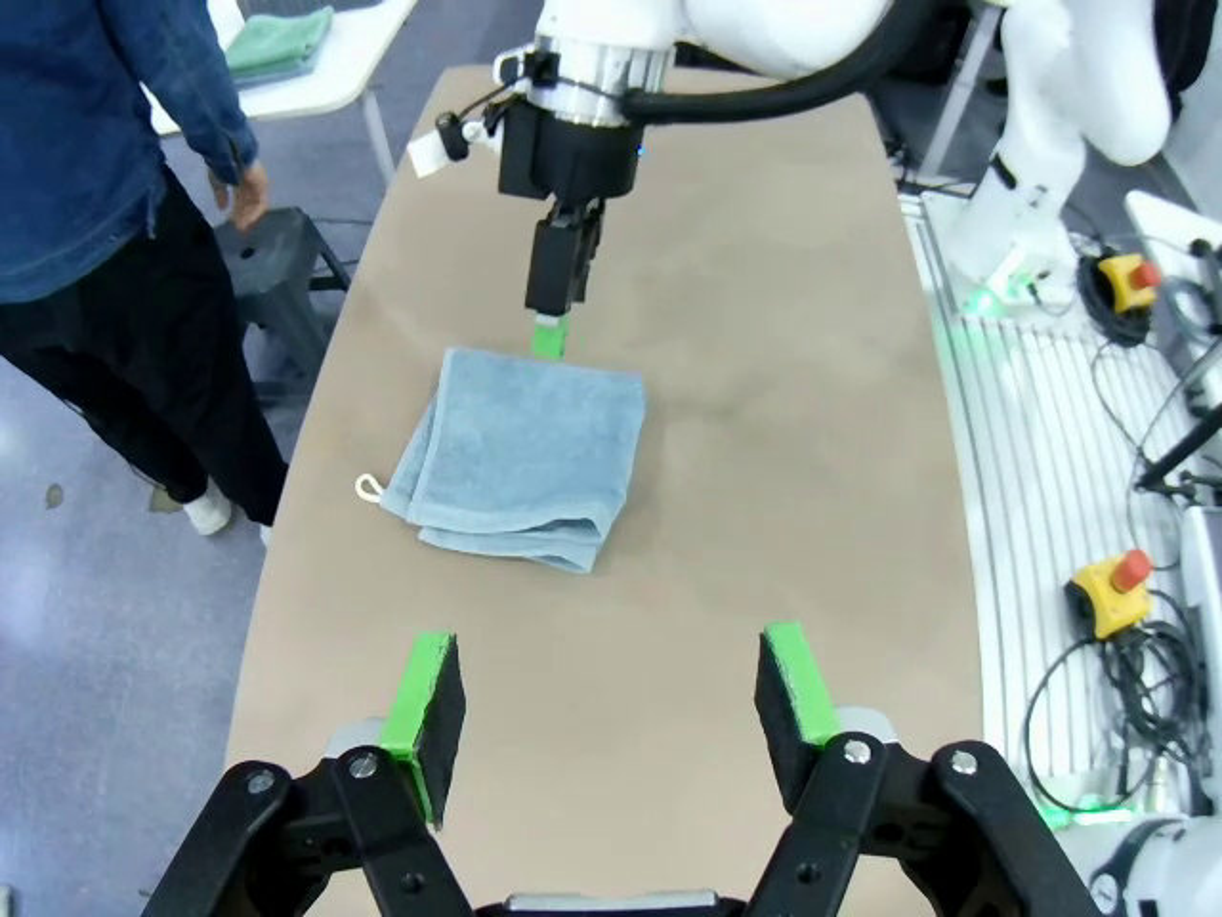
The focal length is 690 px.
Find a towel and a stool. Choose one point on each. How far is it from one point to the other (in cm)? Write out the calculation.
Towel: at (518, 459), depth ≈ 57.6 cm
Stool: at (287, 258), depth ≈ 131.9 cm
Offset in the image plane ≈ 75.2 cm
Depth offset = 131.9 - 57.6 = 74.3 cm
Total distance = sqrt(offset in the image plane^2 + depth offset^2) = sqrt(75.2^2 + 74.3^2) = 105.7 cm
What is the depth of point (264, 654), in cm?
50.3
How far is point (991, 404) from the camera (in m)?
0.78
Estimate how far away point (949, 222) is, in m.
0.89
